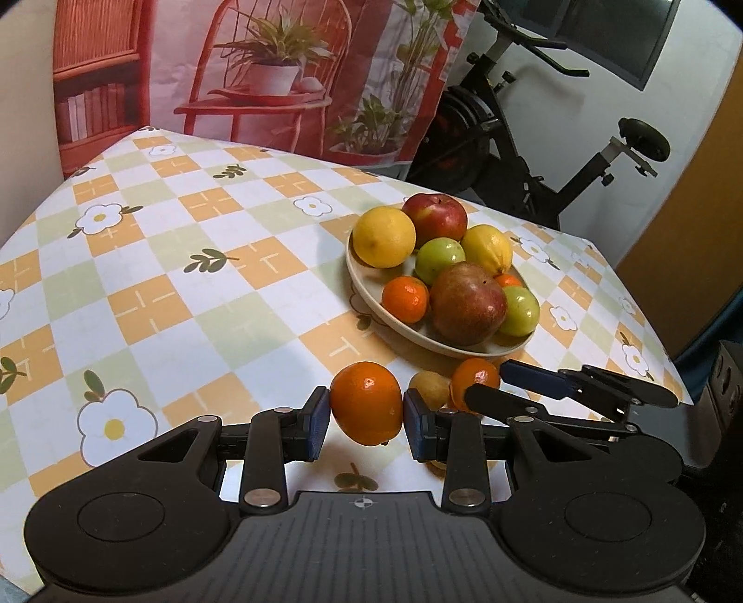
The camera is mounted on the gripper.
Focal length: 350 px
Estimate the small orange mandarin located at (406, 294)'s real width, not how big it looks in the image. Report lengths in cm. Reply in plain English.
The width across the small orange mandarin located at (406, 294) works out to 3.7 centimeters.
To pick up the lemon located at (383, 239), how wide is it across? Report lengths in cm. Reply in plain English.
The lemon located at (383, 239) has a width of 5.5 centimeters.
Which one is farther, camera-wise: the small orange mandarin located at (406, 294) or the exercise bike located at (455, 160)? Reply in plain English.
Between the exercise bike located at (455, 160) and the small orange mandarin located at (406, 294), the one that lies farther from the camera is the exercise bike.
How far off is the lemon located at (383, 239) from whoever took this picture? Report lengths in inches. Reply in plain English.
From the lens, the lemon located at (383, 239) is about 11.4 inches away.
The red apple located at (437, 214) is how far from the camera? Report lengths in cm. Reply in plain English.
The camera is separated from the red apple located at (437, 214) by 32.2 centimeters.
